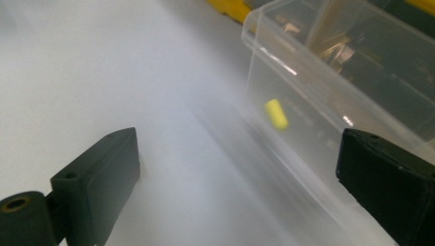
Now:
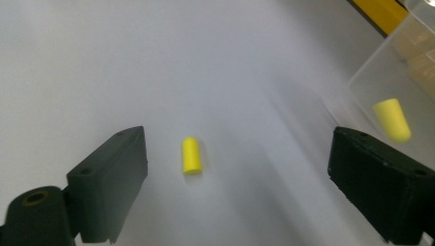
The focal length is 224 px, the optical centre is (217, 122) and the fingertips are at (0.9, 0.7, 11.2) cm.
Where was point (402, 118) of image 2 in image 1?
[281, 112]
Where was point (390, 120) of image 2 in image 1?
[273, 114]
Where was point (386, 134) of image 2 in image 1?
[274, 126]
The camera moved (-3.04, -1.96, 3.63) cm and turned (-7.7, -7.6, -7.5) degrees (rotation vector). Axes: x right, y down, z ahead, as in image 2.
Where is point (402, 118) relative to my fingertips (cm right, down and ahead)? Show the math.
Same point in image 1: (281, 112)
Lens distortion: small
With the camera's turn undone = (281, 112) rotated by (7.7, 7.6, 7.5) degrees = (319, 91)
Disparity in x = 319 - 402 = -83 px
Pixels from centre = 319 - 217 = 102 px
Depth = (focal length * move right - pixels from centre * move ahead) / disparity = (224 * (-3.04) - 102 * 3.63) / (-83) = (-680.96 - 370.26) / (-83) = -1051.22 / (-83) = 12.7 cm
Right of the camera ≈ 10.7 cm
Down from the camera ≈ -0.2 cm
Offset = (right, down, depth) - fingertips = (10.7, -0.2, 12.7) - (0.9, 0.7, 11.2) = (9.8, -0.9, 1.5) cm
Between the fingers? no
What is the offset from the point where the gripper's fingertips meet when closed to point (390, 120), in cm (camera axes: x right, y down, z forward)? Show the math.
Same point in image 1: (273, 114)
Lens distortion: small
With the camera's turn undone = (273, 114) rotated by (7.7, 7.6, 7.5) degrees = (309, 92)
Disparity in x = 309 - 390 = -81 px
Pixels from centre = 309 - 217 = 92 px
Depth = (focal length * move right - pixels from centre * move ahead) / disparity = (224 * (-3.04) - 92 * 3.63) / (-81) = (-680.96 - 333.96) / (-81) = -1014.92 / (-81) = 12.5 cm
Right of the camera ≈ 9.8 cm
Down from the camera ≈ -0.1 cm
Offset = (right, down, depth) - fingertips = (9.8, -0.1, 12.5) - (0.9, 0.7, 11.2) = (8.9, -0.8, 1.3) cm
Between the fingers? no
